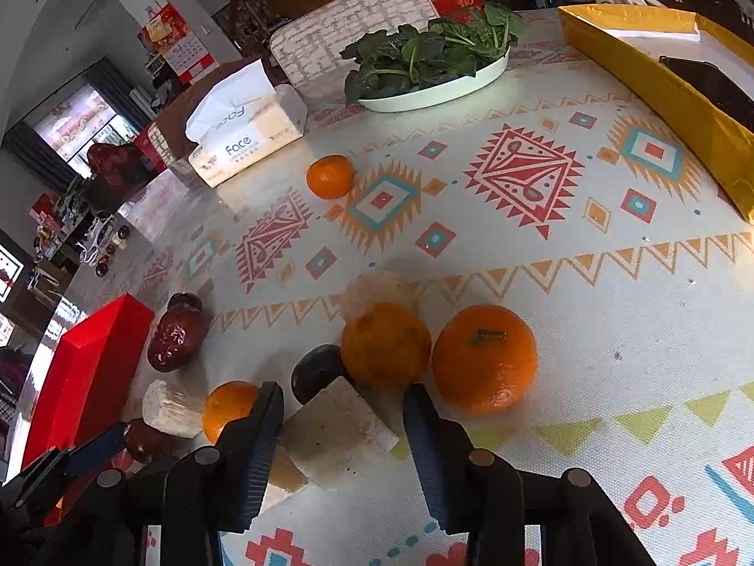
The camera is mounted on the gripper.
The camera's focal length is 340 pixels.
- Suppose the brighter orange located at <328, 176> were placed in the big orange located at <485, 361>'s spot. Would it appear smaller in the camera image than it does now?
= no
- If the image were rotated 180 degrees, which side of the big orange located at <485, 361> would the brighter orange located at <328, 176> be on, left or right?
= right
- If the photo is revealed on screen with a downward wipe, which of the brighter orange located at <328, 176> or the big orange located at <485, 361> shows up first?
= the brighter orange
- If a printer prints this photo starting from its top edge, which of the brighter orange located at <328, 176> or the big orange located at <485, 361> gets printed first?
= the brighter orange
